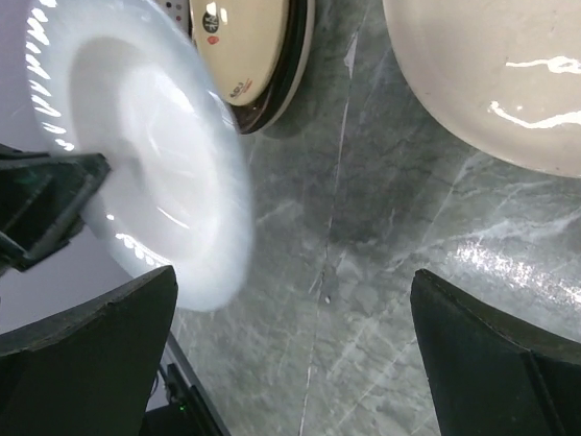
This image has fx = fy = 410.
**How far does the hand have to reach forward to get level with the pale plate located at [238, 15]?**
24.4 cm

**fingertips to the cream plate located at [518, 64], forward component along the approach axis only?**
6.9 cm

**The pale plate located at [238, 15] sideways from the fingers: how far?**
4.8 cm to the left

